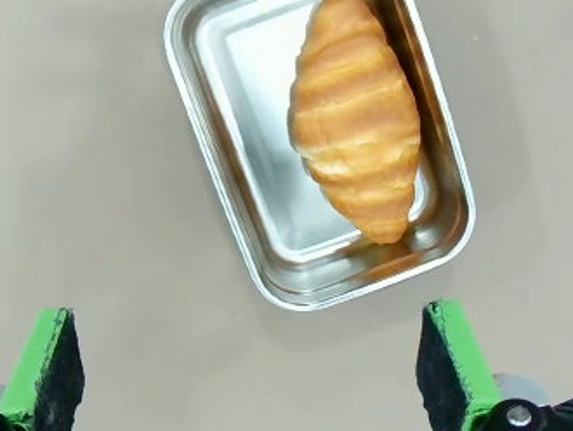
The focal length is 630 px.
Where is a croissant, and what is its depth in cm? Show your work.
Pixel: (355, 112)
Edges: (290, 118), (417, 118)
Apparent size = 417 - 290 = 127 px
Actual size ~ 7.0 cm
Depth = focal length * actual size / apparent size = 630 * 7.0 / 127 = 34.7 cm
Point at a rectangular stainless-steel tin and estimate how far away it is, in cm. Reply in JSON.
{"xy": [235, 30], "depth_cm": 36.3}
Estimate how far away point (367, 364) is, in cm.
40.0
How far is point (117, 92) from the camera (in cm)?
37.4
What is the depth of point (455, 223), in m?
0.33
